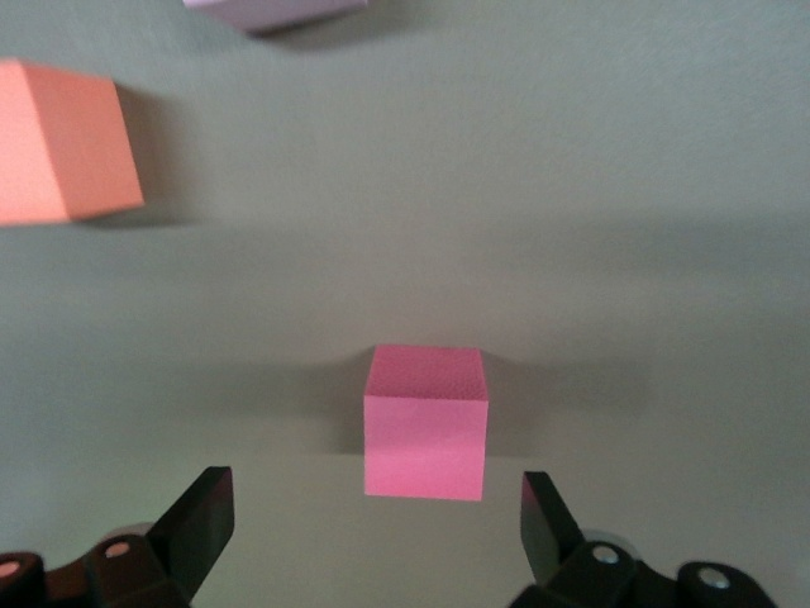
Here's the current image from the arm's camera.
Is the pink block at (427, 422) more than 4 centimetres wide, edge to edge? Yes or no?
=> Yes
